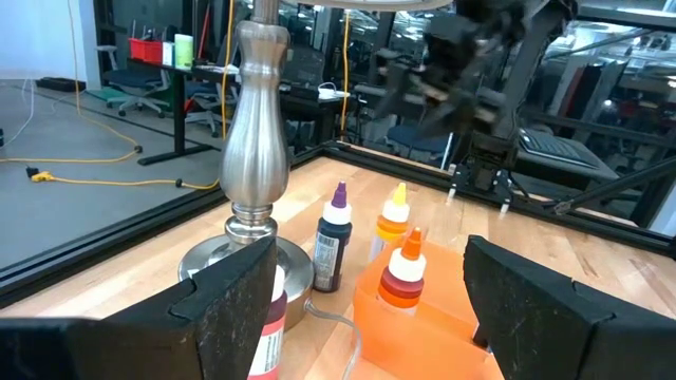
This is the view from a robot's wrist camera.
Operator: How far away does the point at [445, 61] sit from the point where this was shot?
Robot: I'd say 0.43m.
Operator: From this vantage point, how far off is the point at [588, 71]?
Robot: About 2.50m from the camera.
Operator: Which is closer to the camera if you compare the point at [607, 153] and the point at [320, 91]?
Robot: The point at [320, 91], by the look of it.
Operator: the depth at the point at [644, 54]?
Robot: Depth: 2.37m.
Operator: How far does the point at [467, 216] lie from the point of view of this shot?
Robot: 0.64m or so.
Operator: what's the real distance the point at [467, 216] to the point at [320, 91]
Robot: The distance is about 1.72m.
